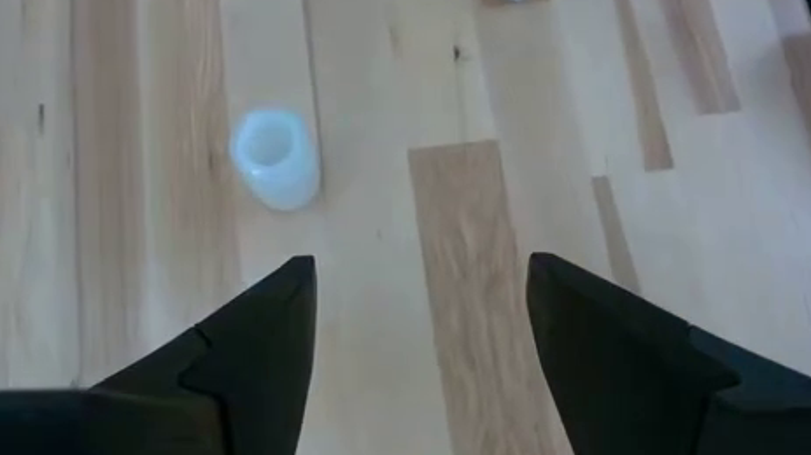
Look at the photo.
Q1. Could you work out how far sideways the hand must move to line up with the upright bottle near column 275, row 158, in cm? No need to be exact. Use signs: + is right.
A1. -5

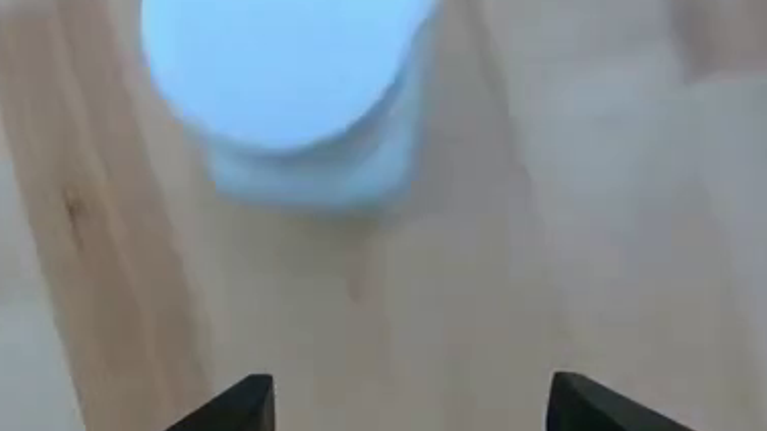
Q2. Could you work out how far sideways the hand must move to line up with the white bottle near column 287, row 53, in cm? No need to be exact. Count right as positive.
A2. -2

